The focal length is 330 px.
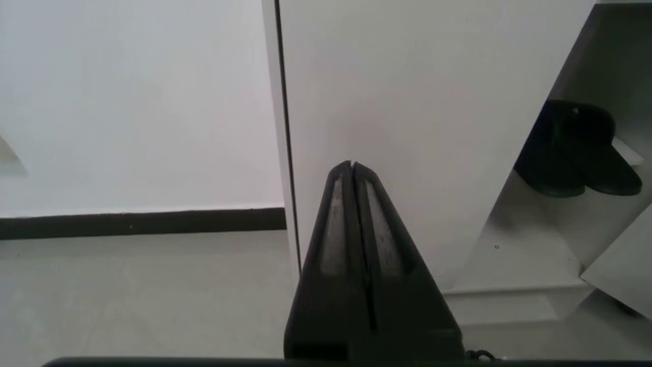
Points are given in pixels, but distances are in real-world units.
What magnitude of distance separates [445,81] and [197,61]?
39.2 centimetres

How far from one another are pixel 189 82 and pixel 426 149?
40.0 cm

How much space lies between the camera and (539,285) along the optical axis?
517mm

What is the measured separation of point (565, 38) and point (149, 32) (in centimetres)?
49.8

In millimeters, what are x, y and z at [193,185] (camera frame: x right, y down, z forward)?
(-264, -5, 669)

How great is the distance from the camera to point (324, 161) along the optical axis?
298 mm

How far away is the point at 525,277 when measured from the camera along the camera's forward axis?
52.7cm

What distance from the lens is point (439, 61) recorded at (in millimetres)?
249

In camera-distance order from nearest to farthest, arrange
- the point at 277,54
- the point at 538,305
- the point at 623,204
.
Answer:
the point at 277,54, the point at 623,204, the point at 538,305

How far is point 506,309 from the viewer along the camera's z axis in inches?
23.47

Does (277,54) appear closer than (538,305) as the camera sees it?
Yes

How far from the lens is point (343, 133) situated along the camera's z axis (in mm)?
281

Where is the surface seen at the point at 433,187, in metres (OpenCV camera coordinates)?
(0.109, 0.000, 0.338)

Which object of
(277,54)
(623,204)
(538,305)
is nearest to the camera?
(277,54)

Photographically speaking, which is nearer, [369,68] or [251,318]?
[369,68]

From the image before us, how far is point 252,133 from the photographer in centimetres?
59.4

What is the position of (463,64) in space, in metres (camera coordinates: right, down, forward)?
(0.104, -0.093, 0.253)

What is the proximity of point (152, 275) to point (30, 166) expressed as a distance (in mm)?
301

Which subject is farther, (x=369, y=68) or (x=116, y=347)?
(x=116, y=347)

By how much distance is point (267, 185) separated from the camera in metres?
0.678

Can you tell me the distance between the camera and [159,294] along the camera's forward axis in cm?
64.4

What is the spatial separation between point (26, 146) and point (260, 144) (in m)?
0.414

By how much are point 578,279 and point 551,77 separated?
1.324 feet
